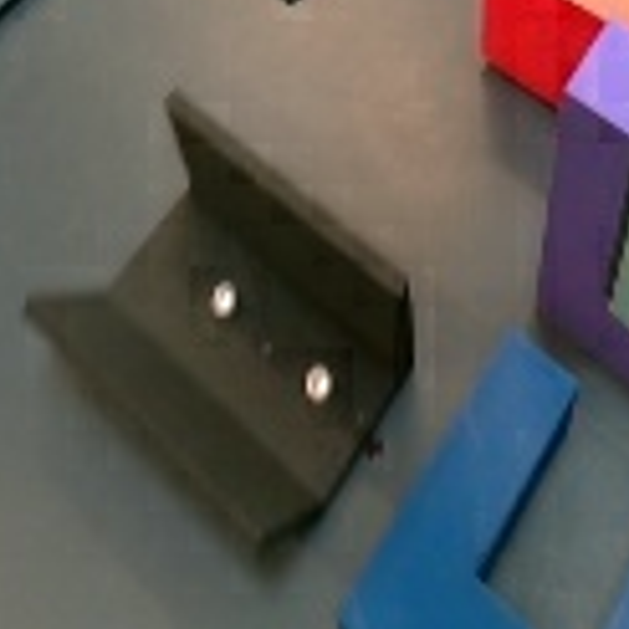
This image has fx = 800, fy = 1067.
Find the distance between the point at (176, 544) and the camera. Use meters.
~0.308 m

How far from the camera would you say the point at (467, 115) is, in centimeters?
~36.6 cm

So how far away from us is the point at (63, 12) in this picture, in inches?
~16.9 in

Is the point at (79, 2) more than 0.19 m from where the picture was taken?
yes

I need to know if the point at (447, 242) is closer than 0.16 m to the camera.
no

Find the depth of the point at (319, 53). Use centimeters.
~39.4 cm

